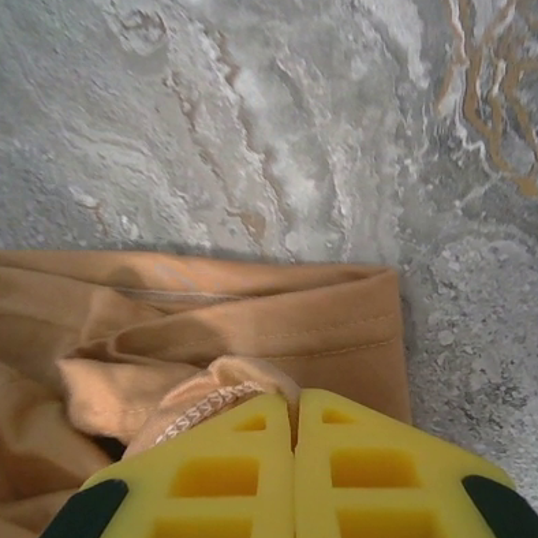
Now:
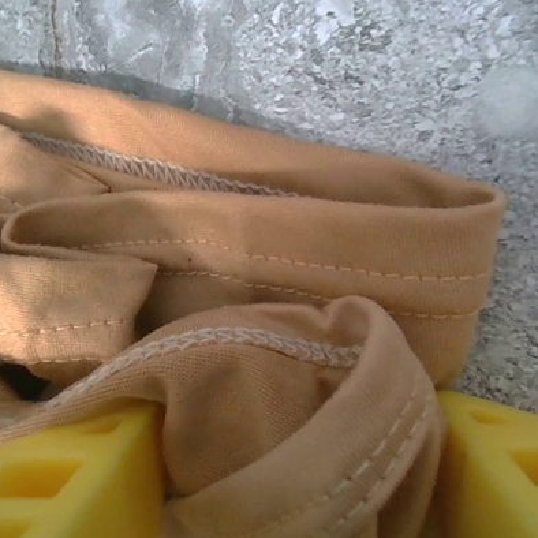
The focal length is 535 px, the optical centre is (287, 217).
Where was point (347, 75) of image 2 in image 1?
[491, 419]
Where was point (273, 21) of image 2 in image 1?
[438, 363]
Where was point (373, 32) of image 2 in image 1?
[514, 393]
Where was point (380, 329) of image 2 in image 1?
moved
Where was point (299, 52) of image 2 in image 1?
[456, 391]
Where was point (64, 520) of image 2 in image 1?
on the gripper
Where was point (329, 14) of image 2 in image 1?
[482, 371]
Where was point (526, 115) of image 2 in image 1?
out of view
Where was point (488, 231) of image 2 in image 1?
moved
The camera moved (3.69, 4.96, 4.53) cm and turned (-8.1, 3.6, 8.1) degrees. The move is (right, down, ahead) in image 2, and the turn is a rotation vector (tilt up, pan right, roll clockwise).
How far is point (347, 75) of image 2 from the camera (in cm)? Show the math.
In image 1: (491, 419)
Lens distortion: small
With the camera's turn undone = (491, 419) rotated by (8.1, -3.6, -8.1) degrees = (466, 307)
Disparity in y = 307 - 75 = 232 px
Pixels from centre = 307 - 217 = 90 px
Depth = (focal length * move down - pixels from centre * move ahead) / disparity = (535 * 4.96 - 90 * 4.53) / 232 = (2653.6 - 407.7) / 232 = 2245.9 / 232 = 9.7 cm
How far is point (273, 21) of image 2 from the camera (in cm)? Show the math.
In image 1: (438, 363)
Lens distortion: small
With the camera's turn undone = (438, 363) rotated by (8.1, -3.6, -8.1) degrees = (412, 264)
Disparity in y = 264 - 21 = 243 px
Pixels from centre = 264 - 217 = 47 px
Depth = (focal length * move down - pixels from centre * move ahead) / disparity = (535 * 4.96 - 47 * 4.53) / 243 = (2653.6 - 212.91) / 243 = 2440.69 / 243 = 10.0 cm
